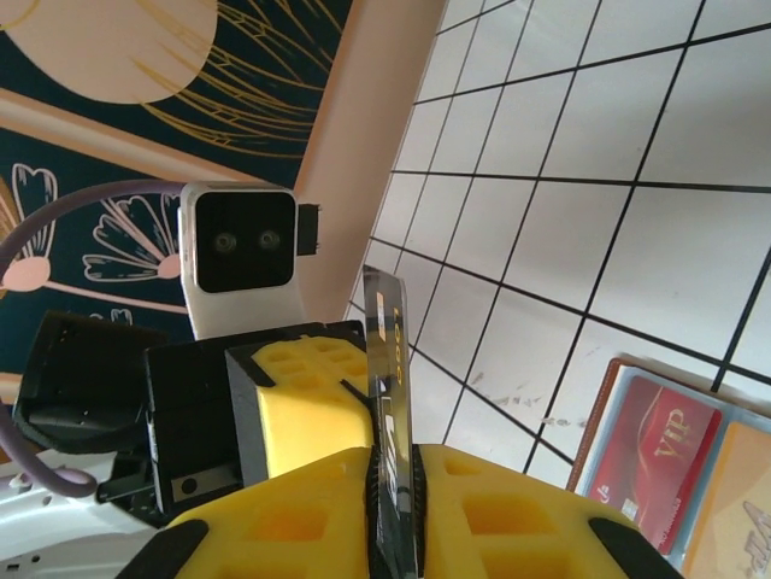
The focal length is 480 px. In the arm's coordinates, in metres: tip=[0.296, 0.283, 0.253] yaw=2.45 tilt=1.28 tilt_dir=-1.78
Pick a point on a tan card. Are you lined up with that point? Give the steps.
Tan card: at (737, 507)
Spot straight below the gripper: (395, 470)
Gap right in the picture ~ -0.042 m (measured in the arm's xy plane; from this camera angle, the point appears right of the landing spot)
Gap up in the picture ~ 0.011 m (measured in the arm's xy plane; from this camera angle, the point appears below the landing spot)
Picture right, in the arm's axes = (cos(yaw), sin(yaw)) = (cos(2.45), sin(2.45)) = (-0.770, 0.638)
Picture up, in the arm's axes = (-sin(yaw), cos(yaw)) = (-0.638, -0.770)
Move = gap right * picture right + gap up * picture up = -0.042 * (-0.770, 0.638) + 0.011 * (-0.638, -0.770) = (0.025, -0.035) m
Target = tip + move = (0.296, 0.283) + (0.025, -0.035) = (0.321, 0.248) m
Length of the move = sqrt(0.025**2 + (-0.035)**2) = 0.043 m
Lined up (within 0.02 m)? 0.043 >= 0.02, so no
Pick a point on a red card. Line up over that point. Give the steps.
Red card: at (652, 452)
Spot straight below the gripper: (395, 470)
Gap right in the picture ~ -0.075 m (measured in the arm's xy plane; from this camera angle, the point appears right of the landing spot)
Gap up in the picture ~ 0.044 m
Picture right, in the arm's axes = (cos(yaw), sin(yaw)) = (cos(2.45), sin(2.45)) = (-0.770, 0.638)
Picture up, in the arm's axes = (-sin(yaw), cos(yaw)) = (-0.638, -0.770)
Move = gap right * picture right + gap up * picture up = -0.075 * (-0.770, 0.638) + 0.044 * (-0.638, -0.770) = (0.030, -0.082) m
Target = tip + move = (0.296, 0.283) + (0.030, -0.082) = (0.326, 0.201) m
Length of the move = sqrt(0.030**2 + (-0.082)**2) = 0.087 m
Lined up already (within 0.02 m)? 0.087 >= 0.02, so no
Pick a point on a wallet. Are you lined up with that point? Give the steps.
Wallet: at (599, 422)
Spot straight below the gripper: (395, 470)
Gap right in the picture ~ -0.108 m (measured in the arm's xy plane; from this camera angle, the point appears right of the landing spot)
Gap up in the picture ~ 0.071 m
Picture right, in the arm's axes = (cos(yaw), sin(yaw)) = (cos(2.45), sin(2.45)) = (-0.770, 0.638)
Picture up, in the arm's axes = (-sin(yaw), cos(yaw)) = (-0.638, -0.770)
Move = gap right * picture right + gap up * picture up = -0.108 * (-0.770, 0.638) + 0.071 * (-0.638, -0.770) = (0.038, -0.124) m
Target = tip + move = (0.296, 0.283) + (0.038, -0.124) = (0.334, 0.159) m
Length of the move = sqrt(0.038**2 + (-0.124)**2) = 0.130 m
Lined up (within 0.02 m)? 0.130 >= 0.02, so no
